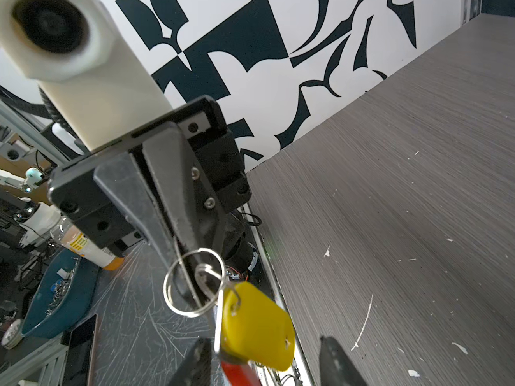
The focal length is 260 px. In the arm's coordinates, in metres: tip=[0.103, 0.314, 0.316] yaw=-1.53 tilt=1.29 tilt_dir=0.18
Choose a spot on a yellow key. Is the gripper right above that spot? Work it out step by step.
Yellow key: at (256, 324)
Going straight down, the gripper lands at: (263, 349)
Error right in the image ≈ 0.000 m
Error up in the image ≈ 0.006 m
Image right, in the arm's axes = (cos(yaw), sin(yaw)) = (cos(-1.53), sin(-1.53)) = (0.041, -0.999)
Image up, in the arm's axes = (-sin(yaw), cos(yaw)) = (0.999, 0.041)
Move = error right × image right + error up × image up = 0.000 × (0.041, -0.999) + 0.006 × (0.999, 0.041) = (0.006, 0.000) m
Target = tip + move = (0.103, 0.314) + (0.006, 0.000) = (0.109, 0.314) m
Length of the move = √(0.006² + 0.000²) = 0.006 m
Lined up (within 0.02 m)? 0.006 < 0.02, so yes
